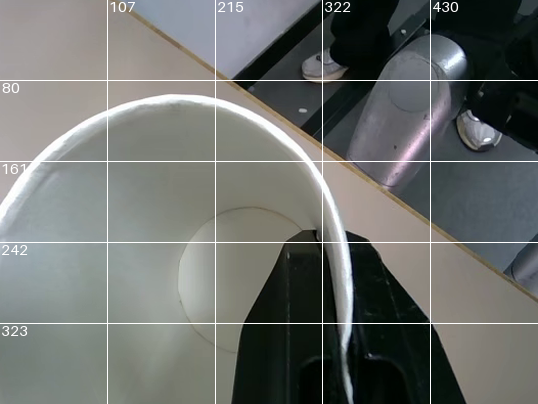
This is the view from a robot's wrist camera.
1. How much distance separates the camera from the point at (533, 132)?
approx. 12.5 inches
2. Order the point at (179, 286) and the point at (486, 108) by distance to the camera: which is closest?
the point at (179, 286)
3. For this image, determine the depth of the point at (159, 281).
approx. 5.0 inches
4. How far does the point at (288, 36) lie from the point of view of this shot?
approx. 41.6 inches
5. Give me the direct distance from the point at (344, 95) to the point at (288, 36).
approx. 8.7 inches
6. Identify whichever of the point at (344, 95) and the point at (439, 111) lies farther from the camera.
the point at (344, 95)
